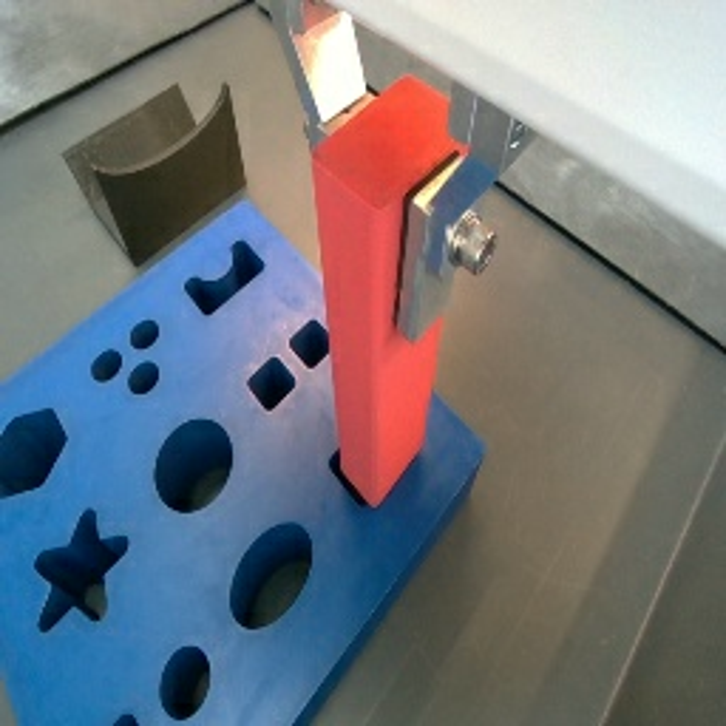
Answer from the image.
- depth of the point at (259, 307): 293 millimetres.
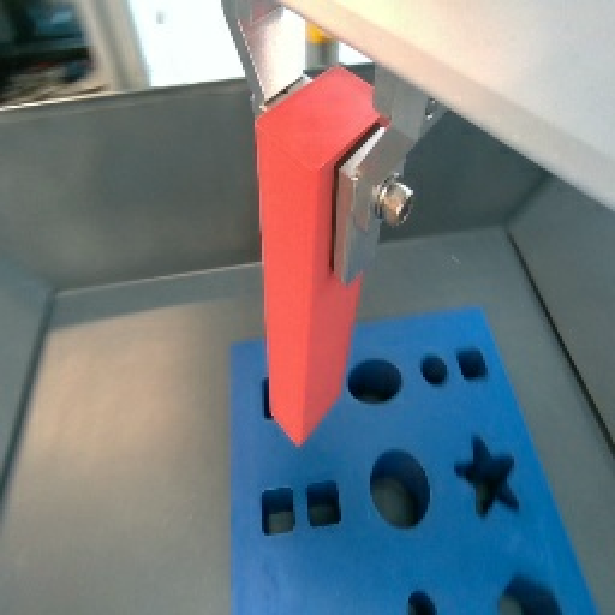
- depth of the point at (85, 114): 335 millimetres.
